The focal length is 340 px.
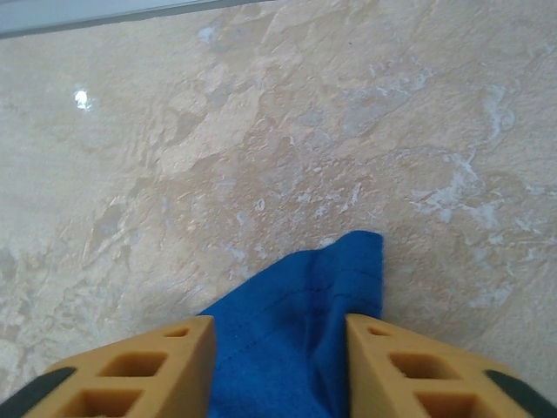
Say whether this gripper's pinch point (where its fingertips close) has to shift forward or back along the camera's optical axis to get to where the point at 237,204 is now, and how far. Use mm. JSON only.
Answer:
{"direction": "forward", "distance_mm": 30}

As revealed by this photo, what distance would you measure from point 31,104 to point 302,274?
0.170 metres

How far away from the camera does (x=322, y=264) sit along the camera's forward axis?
0.103m

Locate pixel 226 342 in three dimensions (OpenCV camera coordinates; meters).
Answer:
(-0.016, 0.044, 0.110)

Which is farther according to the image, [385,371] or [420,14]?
[420,14]

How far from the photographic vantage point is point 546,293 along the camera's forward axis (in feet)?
0.286

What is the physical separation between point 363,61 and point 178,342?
0.101 m

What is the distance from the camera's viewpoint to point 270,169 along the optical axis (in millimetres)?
121

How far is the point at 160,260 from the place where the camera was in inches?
5.23

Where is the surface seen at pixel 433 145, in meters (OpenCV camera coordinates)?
(0.047, -0.018, 0.102)

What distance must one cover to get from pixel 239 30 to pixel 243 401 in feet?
0.435

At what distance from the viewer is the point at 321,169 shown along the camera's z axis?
0.114m

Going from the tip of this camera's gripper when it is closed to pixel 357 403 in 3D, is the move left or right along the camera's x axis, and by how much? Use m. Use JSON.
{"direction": "right", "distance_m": 0.018}

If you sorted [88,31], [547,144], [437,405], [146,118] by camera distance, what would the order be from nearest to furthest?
[437,405] < [547,144] < [146,118] < [88,31]

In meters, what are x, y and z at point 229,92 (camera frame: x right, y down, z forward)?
(-0.018, -0.044, 0.132)

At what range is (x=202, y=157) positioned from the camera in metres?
0.132

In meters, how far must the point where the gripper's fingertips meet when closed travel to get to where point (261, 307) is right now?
0.015

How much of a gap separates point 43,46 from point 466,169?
210 millimetres

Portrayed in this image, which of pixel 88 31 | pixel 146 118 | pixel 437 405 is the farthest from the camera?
pixel 88 31

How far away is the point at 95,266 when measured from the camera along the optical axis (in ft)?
0.476

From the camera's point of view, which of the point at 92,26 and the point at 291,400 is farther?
the point at 92,26

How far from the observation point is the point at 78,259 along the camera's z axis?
0.490 feet

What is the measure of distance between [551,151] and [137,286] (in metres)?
0.144

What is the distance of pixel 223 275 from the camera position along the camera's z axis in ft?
0.400

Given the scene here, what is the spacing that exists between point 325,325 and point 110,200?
0.346ft

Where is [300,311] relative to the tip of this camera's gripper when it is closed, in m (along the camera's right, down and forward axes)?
(0.007, -0.003, 0.008)

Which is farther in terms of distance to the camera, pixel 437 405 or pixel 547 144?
pixel 547 144
